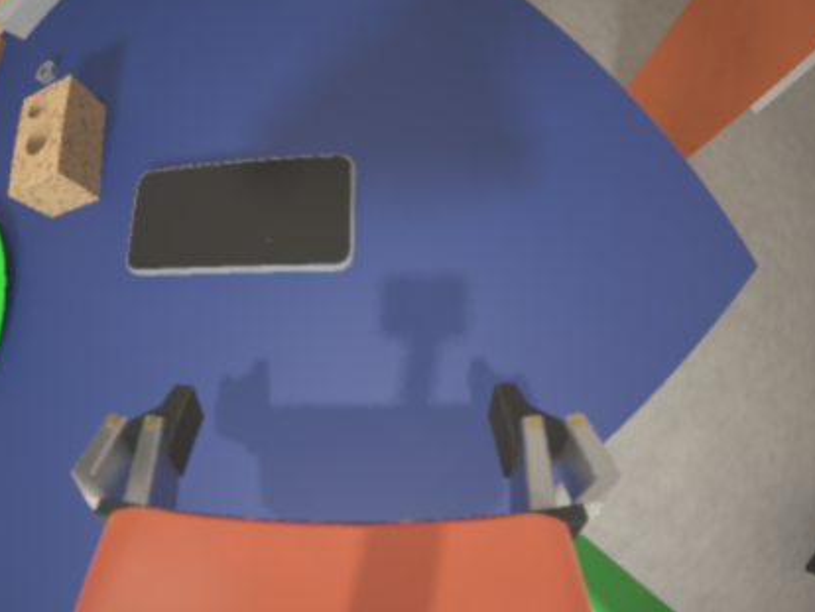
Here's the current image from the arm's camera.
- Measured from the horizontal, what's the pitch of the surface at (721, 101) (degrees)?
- 90°
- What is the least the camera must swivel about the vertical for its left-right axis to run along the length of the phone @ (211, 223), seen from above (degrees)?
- 1°
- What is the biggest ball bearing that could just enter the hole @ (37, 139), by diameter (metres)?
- 0.024 metres
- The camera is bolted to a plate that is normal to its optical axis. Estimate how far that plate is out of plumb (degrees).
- 82°
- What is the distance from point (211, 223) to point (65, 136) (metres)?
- 0.121 metres
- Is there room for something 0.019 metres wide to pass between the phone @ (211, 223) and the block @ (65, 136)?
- Yes
